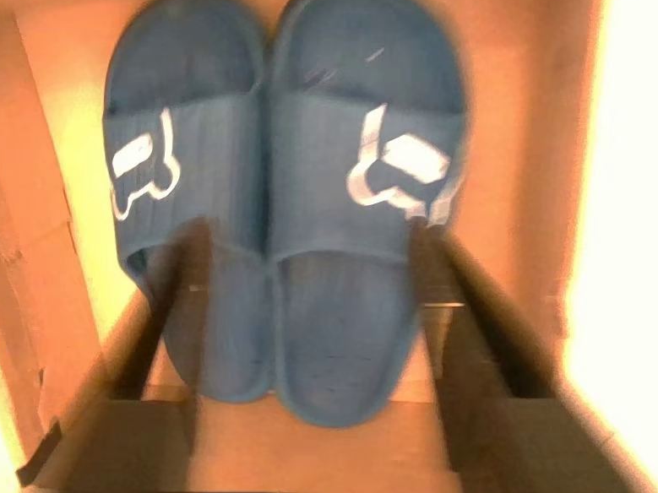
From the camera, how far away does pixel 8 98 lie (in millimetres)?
364

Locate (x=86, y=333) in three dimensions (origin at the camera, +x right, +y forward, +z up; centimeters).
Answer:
(-21.0, 45.1, -7.6)

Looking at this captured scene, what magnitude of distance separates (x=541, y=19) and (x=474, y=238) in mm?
148

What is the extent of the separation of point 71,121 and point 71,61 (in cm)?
4.6

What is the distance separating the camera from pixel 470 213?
40.4cm

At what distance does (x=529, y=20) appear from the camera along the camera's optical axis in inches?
14.00

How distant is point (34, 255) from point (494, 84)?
13.62 inches

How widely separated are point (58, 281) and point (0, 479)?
32.8cm

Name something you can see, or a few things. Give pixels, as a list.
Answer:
- shoes (280, 158)

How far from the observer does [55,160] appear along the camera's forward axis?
1.362ft

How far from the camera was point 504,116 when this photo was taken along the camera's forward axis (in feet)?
1.245

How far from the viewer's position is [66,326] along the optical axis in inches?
16.62

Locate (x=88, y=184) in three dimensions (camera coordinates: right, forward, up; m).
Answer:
(-0.197, 0.427, 0.051)

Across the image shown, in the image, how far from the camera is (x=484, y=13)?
0.356 metres

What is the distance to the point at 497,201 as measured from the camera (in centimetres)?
40.2
